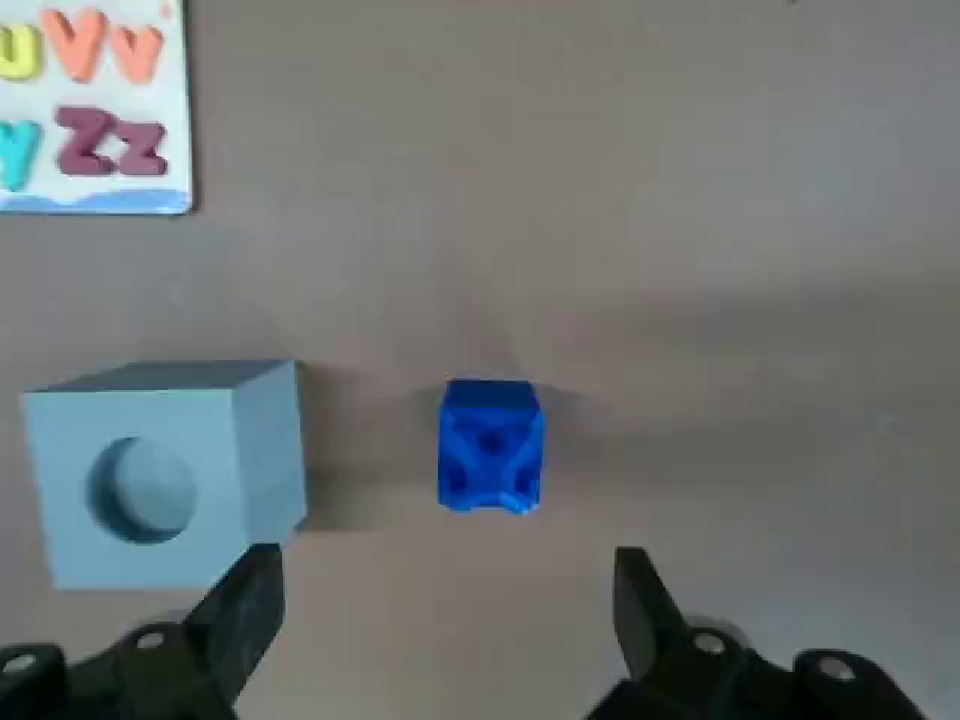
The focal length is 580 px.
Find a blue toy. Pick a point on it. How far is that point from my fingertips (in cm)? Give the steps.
Where the fingertips would meet: pixel (451, 557), depth ≈ 15.6 cm
Blue toy: pixel (489, 444), depth ≈ 24.5 cm
Ahead = object depth − fingertip depth = 24.5 − 15.6 = 8.9 cm
Right of the fingertips ≈ 1.1 cm
Down from the fingertips ≈ -1.9 cm
Straight-line distance = √(ahead² + right² + down²) = √(8.9² + 1.1² + (-1.9)²) = 9.2 cm
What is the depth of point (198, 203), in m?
0.305
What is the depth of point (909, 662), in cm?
34.5
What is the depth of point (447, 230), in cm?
30.6
